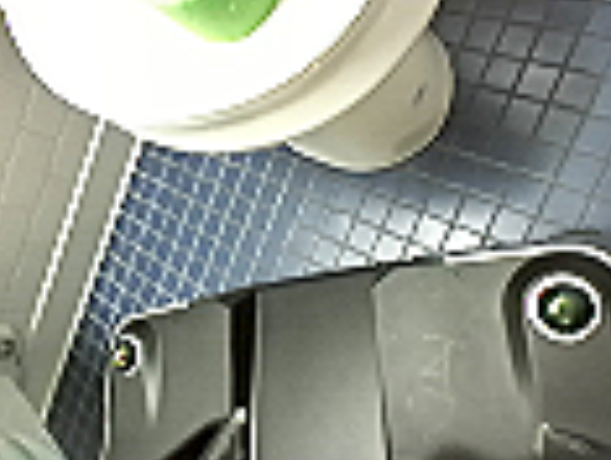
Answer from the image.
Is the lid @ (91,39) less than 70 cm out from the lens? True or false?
True
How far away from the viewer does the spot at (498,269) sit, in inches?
17.0 in
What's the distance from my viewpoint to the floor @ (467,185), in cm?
70.5 cm
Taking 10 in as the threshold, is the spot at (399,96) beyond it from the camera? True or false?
True
